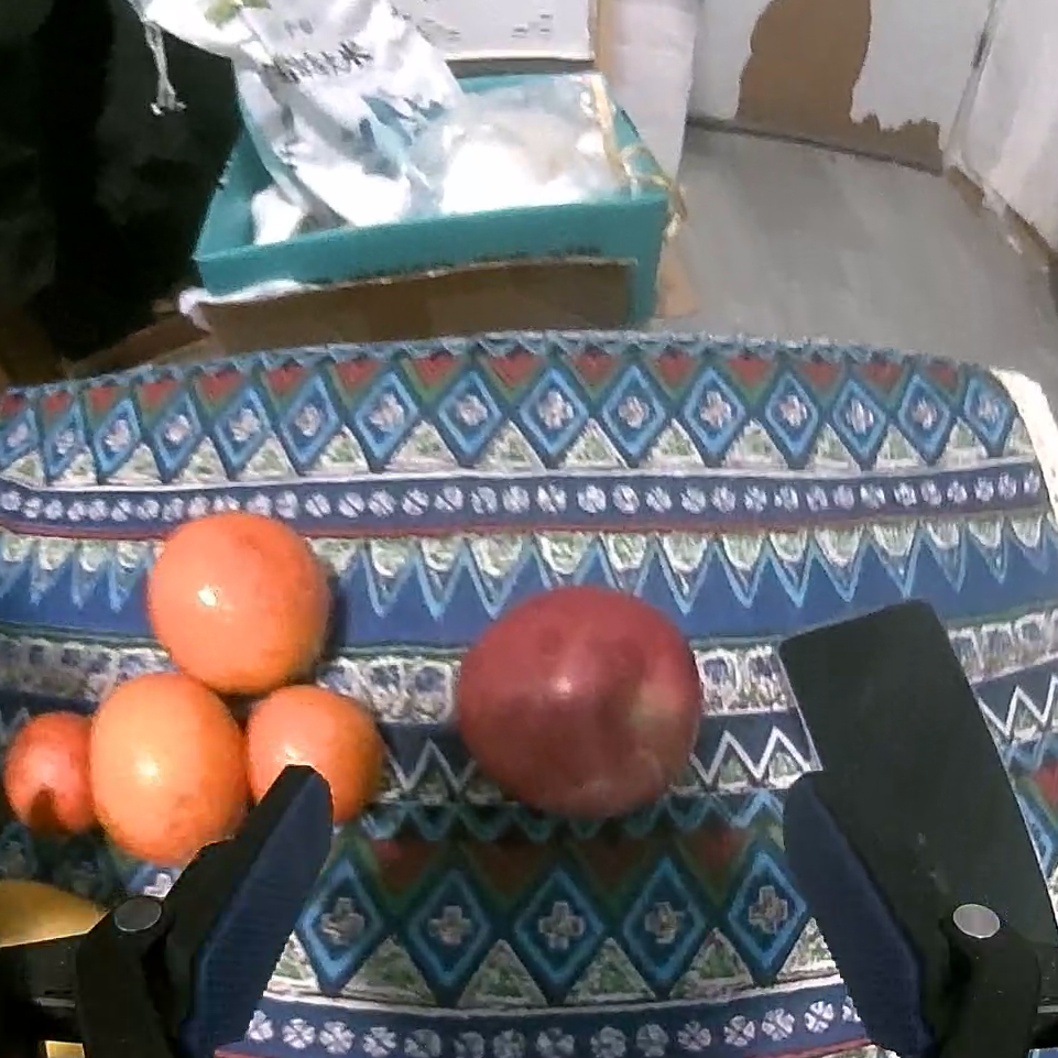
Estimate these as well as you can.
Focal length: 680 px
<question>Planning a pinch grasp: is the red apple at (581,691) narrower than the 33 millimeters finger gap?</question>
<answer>No</answer>
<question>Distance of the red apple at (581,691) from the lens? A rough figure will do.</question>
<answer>The red apple at (581,691) is at a depth of 178 millimeters.</answer>
